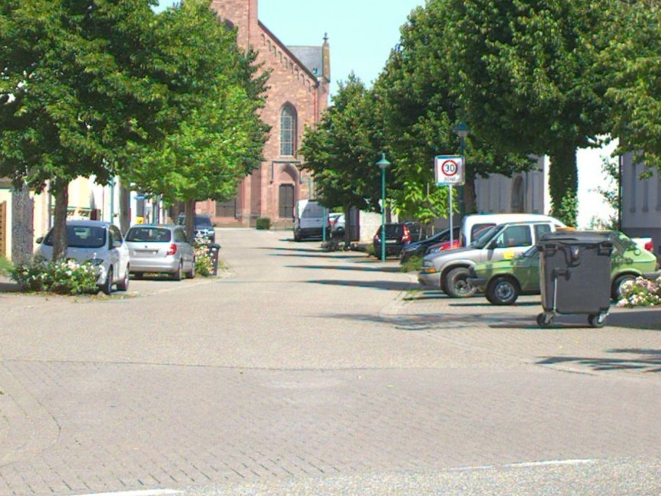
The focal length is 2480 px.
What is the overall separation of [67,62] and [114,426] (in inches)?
1329

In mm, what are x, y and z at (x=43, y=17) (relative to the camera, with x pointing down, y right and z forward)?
(-4524, -5672, 49024)

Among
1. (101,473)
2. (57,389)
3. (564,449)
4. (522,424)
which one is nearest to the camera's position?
(101,473)

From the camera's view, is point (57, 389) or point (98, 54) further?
point (98, 54)

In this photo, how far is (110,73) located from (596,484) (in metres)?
37.1

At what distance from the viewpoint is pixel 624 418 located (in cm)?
1723

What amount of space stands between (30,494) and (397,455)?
2.97 meters

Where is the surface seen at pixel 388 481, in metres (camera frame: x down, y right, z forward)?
(1.23, 0.31, 13.22)

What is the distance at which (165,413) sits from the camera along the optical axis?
17.4 m

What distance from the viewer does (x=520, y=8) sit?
5752cm

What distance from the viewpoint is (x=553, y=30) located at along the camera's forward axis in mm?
56503

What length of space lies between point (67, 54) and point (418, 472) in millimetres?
36713

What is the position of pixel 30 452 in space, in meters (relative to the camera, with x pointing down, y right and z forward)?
(1.20, -1.78, 14.67)

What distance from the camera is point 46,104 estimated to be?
4931 cm

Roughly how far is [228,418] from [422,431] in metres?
1.53

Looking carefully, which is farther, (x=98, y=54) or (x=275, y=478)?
(x=98, y=54)

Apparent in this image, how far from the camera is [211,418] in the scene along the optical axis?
672 inches

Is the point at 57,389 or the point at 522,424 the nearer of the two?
the point at 522,424

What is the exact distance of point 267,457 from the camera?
1446 centimetres

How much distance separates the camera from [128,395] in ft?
62.2

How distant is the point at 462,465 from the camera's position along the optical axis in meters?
14.4

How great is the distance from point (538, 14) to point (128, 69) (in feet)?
38.7

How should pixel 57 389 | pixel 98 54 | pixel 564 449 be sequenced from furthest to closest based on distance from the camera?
pixel 98 54
pixel 57 389
pixel 564 449
